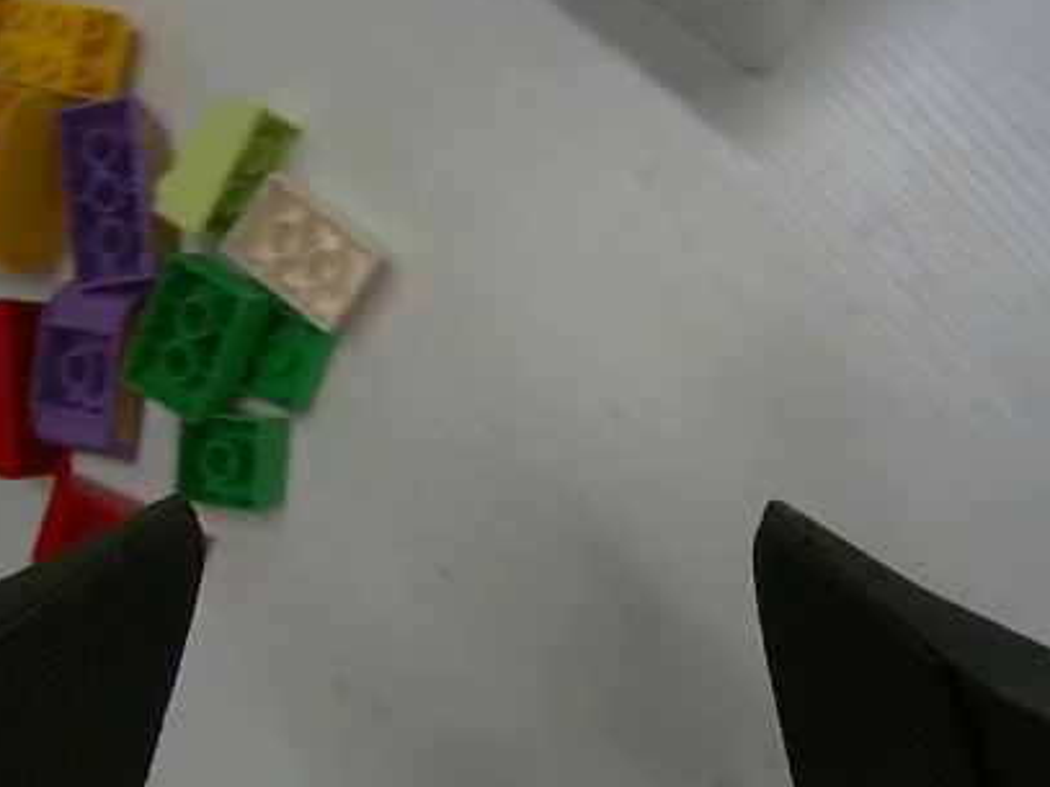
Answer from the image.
**Question:** Real dimensions only: which is smaller, the small tan plastic brick near (290, 241) or the dark green lego near (290, 365)? Return JSON.
**Answer:** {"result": "dark green lego"}

**Question:** In camera terms, the target is the small tan plastic brick near (290, 241): what left/right, up/down and forward/back move should the yellow-green lego near (243, 140) make to get there? (in cm) Use signs: + is right and up and forward. Return JSON.
**Answer:** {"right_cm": 1.3, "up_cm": -3.1, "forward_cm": 1.0}

**Question:** Is the yellow-green lego near (243, 140) more than 1cm in width? Return JSON.
**Answer:** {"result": true}

**Question:** Hey, how would you shift the green brick near (233, 455) so it ends up where the small tan plastic brick near (290, 241) is? Use the camera's left/right, up/down and forward/back. (in cm) Count right and up and forward as positive. Return JSON.
**Answer:** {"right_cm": 2.0, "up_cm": 7.2, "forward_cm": -0.4}

